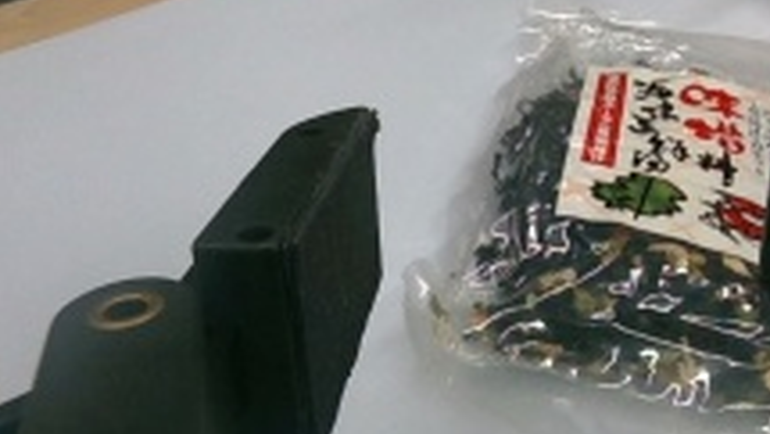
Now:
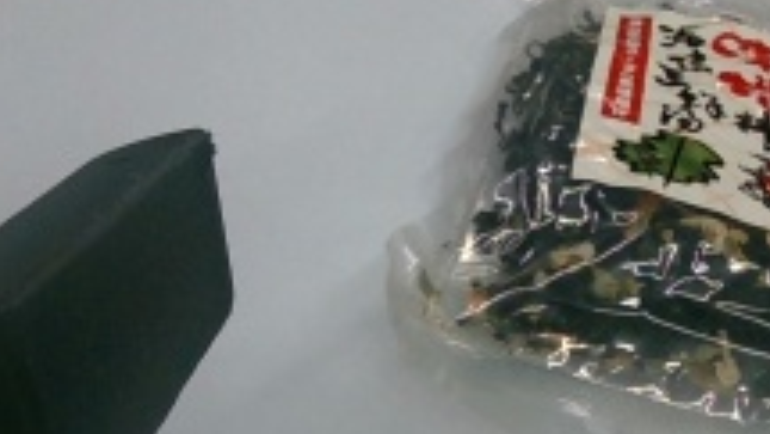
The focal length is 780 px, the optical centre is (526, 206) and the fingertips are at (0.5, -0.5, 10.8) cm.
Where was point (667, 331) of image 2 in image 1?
[637, 340]
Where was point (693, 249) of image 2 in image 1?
[658, 271]
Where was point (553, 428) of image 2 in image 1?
[545, 421]
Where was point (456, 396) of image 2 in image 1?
[465, 397]
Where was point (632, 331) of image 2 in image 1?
[607, 340]
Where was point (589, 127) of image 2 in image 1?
[570, 171]
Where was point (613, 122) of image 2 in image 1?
[592, 167]
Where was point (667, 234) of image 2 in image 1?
[637, 259]
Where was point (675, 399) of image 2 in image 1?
[643, 393]
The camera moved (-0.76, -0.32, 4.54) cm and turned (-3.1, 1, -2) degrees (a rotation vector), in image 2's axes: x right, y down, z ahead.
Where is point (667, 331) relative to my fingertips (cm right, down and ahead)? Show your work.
Match in image 1: (637, 340)
Lens distortion: small
With the camera's turn undone = (637, 340) rotated by (3.1, -1, 2) degrees = (618, 300)
Parallax in x = 618 - 667 = -49 px
Pixels from centre = 618 - 526 = 92 px
Depth = (focal length × move right - pixels from centre × move ahead) / parallax = (780 × (-0.76) - 92 × 4.54) / (-49) = (-592.8 - 417.68) / (-49) = -1010.48 / (-49) = 20.6 cm
Right of the camera = (x - centre x) × depth / focal length = (667 - 526) × 20.6 / 780 = 3.7 cm
Down from the camera = (y - centre y) × depth / focal length = (331 - 206) × 20.6 / 780 = 3.3 cm
Offset = (right, down, depth) - fingertips = (3.7, 3.3, 20.6) - (0.5, -0.5, 10.8) = (3.2, 3.8, 9.8) cm
Between the fingers? no
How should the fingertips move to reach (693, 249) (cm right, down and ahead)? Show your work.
Match in image 1: (658, 271)
Lens distortion: small
With the camera's turn undone = (658, 271) rotated by (3.1, -1, 2) degrees = (642, 233)
Parallax in x = 642 - 693 = -51 px
Pixels from centre = 642 - 526 = 116 px
Depth = (focal length × move right - pixels from centre × move ahead) / parallax = (780 × (-0.76) - 116 × 4.54) / (-51) = (-592.8 - 526.64) / (-51) = -1119.44 / (-51) = 21.9 cm
Right of the camera = (x - centre x) × depth / focal length = (693 - 526) × 21.9 / 780 = 4.7 cm
Down from the camera = (y - centre y) × depth / focal length = (249 - 206) × 21.9 / 780 = 1.2 cm
Offset = (right, down, depth) - fingertips = (4.7, 1.2, 21.9) - (0.5, -0.5, 10.8) = (4.2, 1.7, 11.1) cm
Between the fingers? no
